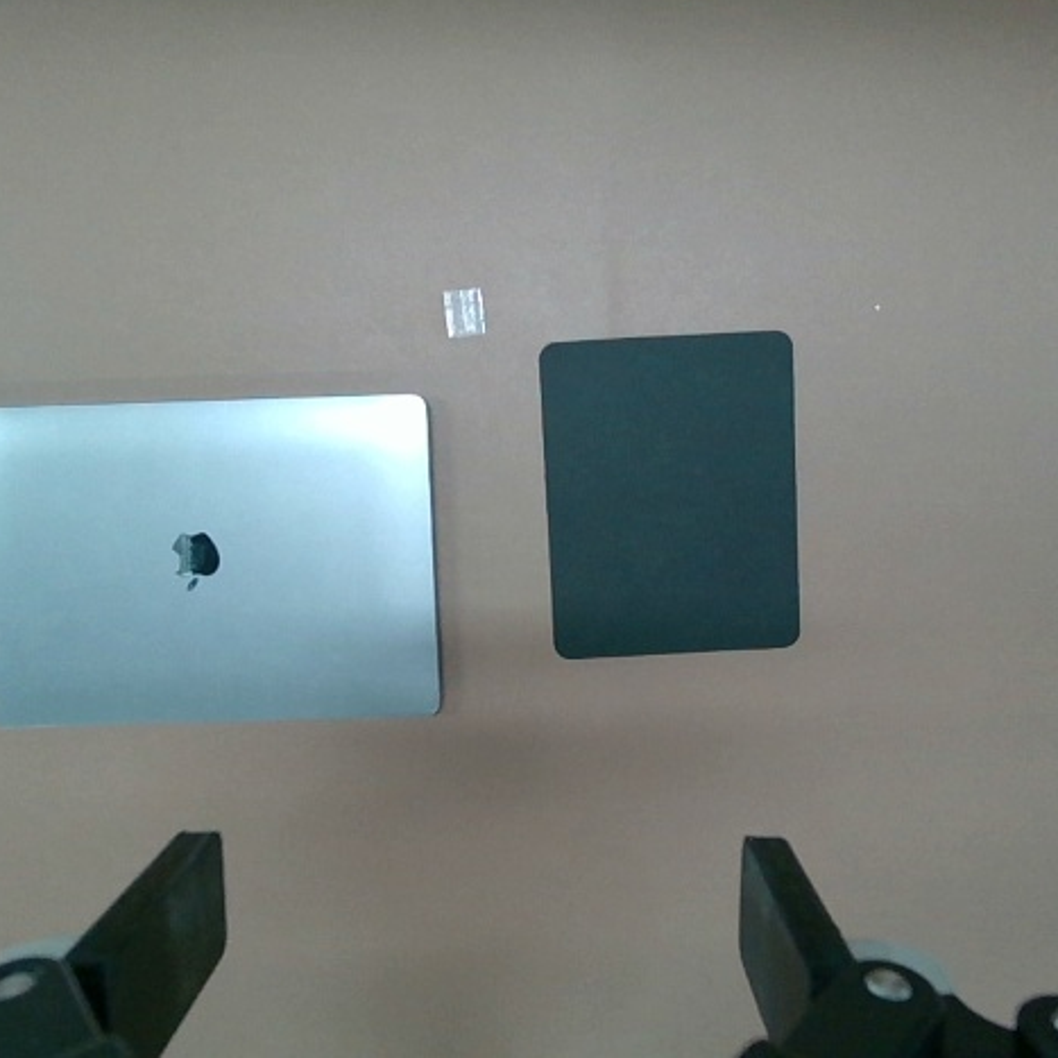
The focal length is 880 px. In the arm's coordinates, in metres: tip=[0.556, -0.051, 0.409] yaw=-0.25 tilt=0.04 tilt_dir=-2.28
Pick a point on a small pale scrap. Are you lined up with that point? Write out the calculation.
Small pale scrap: pixel (465, 304)
Where the gripper would land: (534, 543)
Gap right in the picture ≈ -0.040 m
Gap up in the picture ≈ 0.153 m
Picture right, in the arm's axes = (cos(yaw), sin(yaw)) = (cos(-0.25), sin(-0.25)) = (0.969, -0.247)
Picture up, in the arm's axes = (-sin(yaw), cos(yaw)) = (0.247, 0.969)
Move = gap right * picture right + gap up * picture up = -0.040 * (0.969, -0.247) + 0.153 * (0.247, 0.969) = (-0.001, 0.158) m
Goal = tip + move = (0.556, -0.051) + (-0.001, 0.158) = (0.555, 0.107) m
Distance to move = sqrt((-0.001)^2 + 0.158^2) = 0.158 m
Lined up (within 0.02 m)? 0.158 >= 0.02, so no
